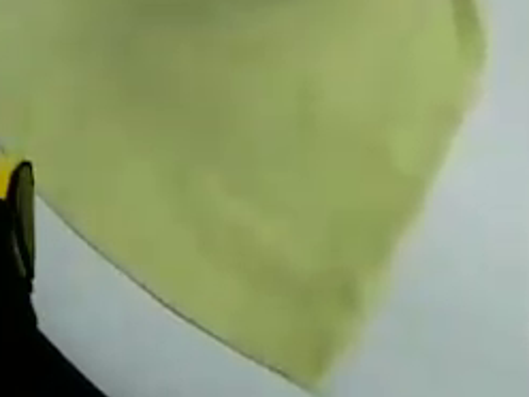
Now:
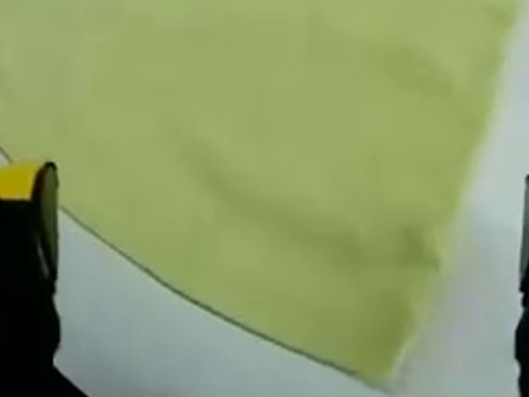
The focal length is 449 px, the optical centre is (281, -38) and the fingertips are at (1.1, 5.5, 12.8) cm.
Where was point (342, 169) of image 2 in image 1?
[301, 223]
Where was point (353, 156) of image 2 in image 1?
[311, 214]
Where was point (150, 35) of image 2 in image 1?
[156, 94]
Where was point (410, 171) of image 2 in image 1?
[355, 232]
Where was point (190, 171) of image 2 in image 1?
[178, 208]
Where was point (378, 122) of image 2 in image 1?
[335, 190]
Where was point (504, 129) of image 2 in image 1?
[437, 205]
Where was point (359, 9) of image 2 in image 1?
[332, 93]
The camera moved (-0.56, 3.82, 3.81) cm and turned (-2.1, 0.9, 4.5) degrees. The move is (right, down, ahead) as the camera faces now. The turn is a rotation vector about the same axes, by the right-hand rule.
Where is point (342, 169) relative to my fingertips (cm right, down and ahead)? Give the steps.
Same point in image 1: (301, 223)
Lens distortion: too large to triangulate
Estimated depth ≈ 14.0 cm
Right of the camera ≈ 2.1 cm
Down from the camera ≈ 7.0 cm
Offset = (right, down, depth) − fingertips = (2.1, 7.0, 14.0) − (1.1, 5.5, 12.8) = (1.0, 1.5, 1.2) cm
Between the fingers? maybe
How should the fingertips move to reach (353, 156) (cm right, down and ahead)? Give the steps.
Same point in image 1: (311, 214)
Lens distortion: too large to triangulate
Estimated depth ≈ 14.3 cm
Right of the camera ≈ 2.5 cm
Down from the camera ≈ 6.7 cm
Offset = (right, down, depth) − fingertips = (2.5, 6.7, 14.3) − (1.1, 5.5, 12.8) = (1.4, 1.2, 1.5) cm
Between the fingers? no
